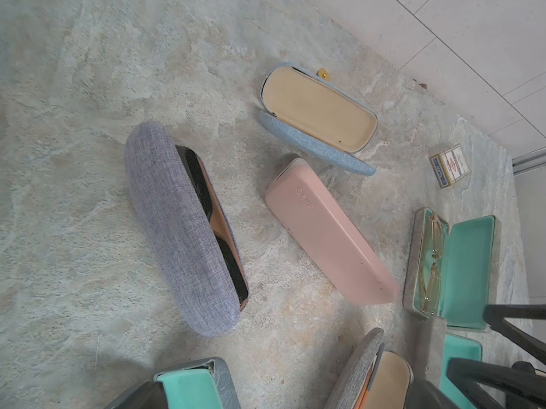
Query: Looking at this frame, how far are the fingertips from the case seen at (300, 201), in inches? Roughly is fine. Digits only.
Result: 8
